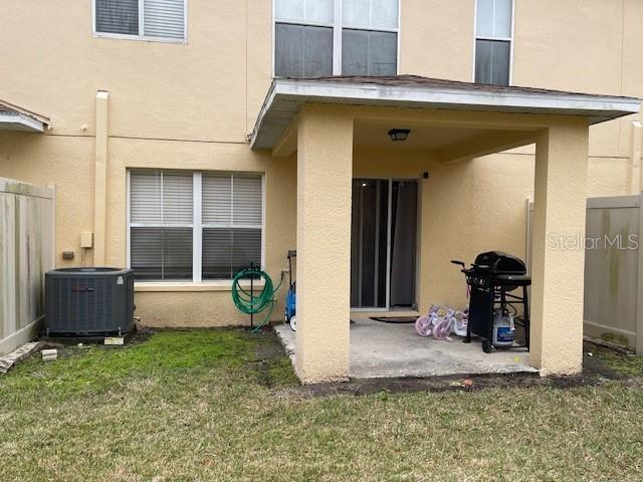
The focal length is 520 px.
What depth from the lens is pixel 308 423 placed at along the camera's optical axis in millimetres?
4152

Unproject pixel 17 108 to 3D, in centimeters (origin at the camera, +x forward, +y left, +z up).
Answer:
(727, 426, 185)

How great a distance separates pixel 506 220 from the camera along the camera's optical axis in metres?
8.83

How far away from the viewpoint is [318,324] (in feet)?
16.7

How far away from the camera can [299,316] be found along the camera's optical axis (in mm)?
5203

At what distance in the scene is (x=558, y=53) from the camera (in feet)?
28.8

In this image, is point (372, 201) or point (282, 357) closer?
point (282, 357)

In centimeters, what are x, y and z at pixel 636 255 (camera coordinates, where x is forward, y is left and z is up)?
(668, -405, -19)

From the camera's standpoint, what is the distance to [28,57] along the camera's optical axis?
24.1 ft

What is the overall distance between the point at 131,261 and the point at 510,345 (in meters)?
5.54

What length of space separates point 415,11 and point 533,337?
547cm

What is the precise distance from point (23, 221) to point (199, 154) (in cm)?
253

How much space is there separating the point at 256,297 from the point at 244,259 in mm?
634

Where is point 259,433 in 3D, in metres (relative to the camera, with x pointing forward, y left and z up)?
(3.95, 0.47, -1.47)

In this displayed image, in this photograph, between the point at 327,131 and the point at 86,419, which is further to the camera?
the point at 327,131

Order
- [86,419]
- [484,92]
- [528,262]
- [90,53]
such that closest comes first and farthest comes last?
[86,419] → [484,92] → [90,53] → [528,262]

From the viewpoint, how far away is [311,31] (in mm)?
8039

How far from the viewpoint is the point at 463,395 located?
4852 mm

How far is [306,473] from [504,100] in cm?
383

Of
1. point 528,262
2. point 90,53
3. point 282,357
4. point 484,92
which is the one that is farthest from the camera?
point 528,262

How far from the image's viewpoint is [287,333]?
7270 mm

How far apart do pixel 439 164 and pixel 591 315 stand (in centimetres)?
322

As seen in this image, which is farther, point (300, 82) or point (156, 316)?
point (156, 316)
